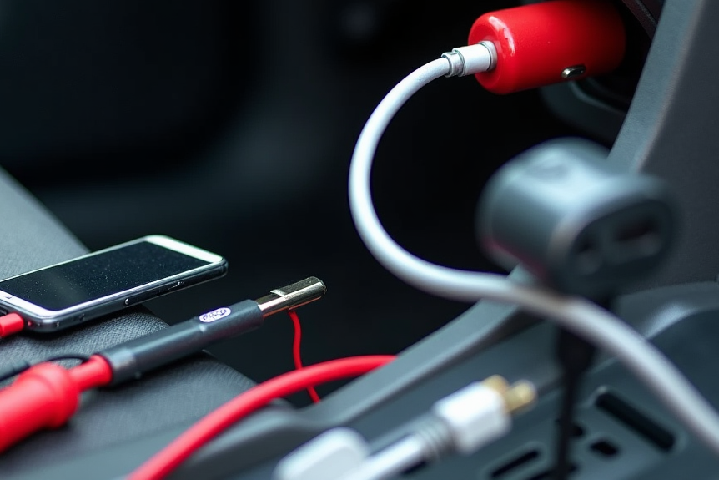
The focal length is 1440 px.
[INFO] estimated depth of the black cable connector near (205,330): 605 mm
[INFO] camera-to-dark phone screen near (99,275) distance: 667 mm
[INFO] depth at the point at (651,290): 603 mm
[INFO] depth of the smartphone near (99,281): 659 mm
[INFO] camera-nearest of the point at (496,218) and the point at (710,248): the point at (496,218)
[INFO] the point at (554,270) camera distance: 464 mm
